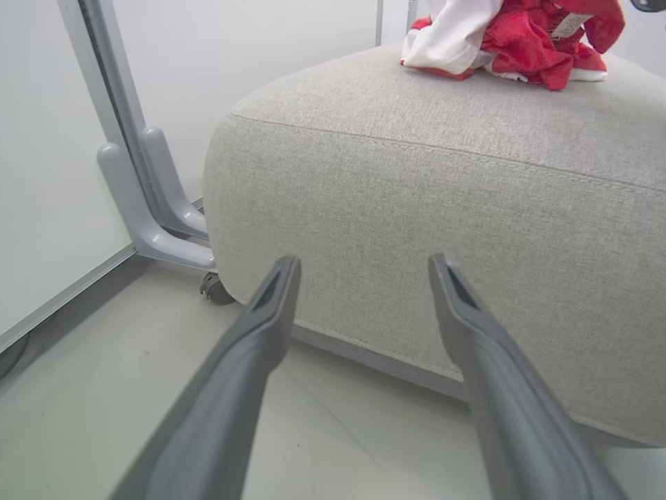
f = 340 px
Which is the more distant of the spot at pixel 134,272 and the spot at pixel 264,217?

the spot at pixel 134,272

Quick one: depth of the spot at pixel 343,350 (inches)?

16.4 inches

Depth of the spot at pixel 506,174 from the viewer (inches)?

8.9 inches

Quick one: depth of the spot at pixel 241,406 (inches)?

2.8 inches

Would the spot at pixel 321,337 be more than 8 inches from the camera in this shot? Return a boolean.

true

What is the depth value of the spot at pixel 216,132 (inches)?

13.9 inches

